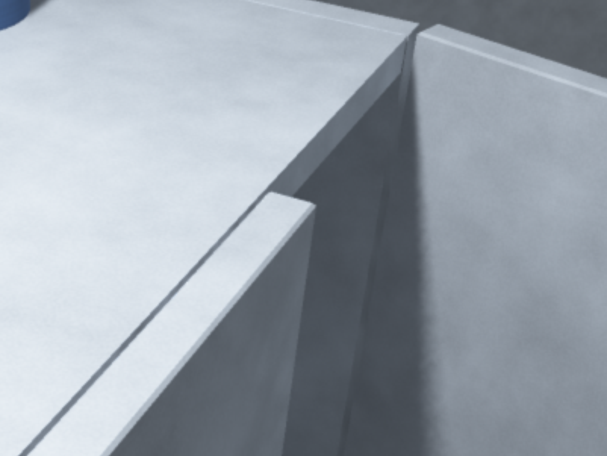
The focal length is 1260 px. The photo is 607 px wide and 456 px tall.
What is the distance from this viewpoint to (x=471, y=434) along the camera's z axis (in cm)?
51.6

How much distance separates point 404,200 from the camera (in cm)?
49.5

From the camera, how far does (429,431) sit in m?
0.528

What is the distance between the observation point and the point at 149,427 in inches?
10.36

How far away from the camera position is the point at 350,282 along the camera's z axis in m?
0.514

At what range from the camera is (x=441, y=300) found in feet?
1.645

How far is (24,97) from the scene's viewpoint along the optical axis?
1.256ft

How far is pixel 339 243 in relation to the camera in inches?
19.99
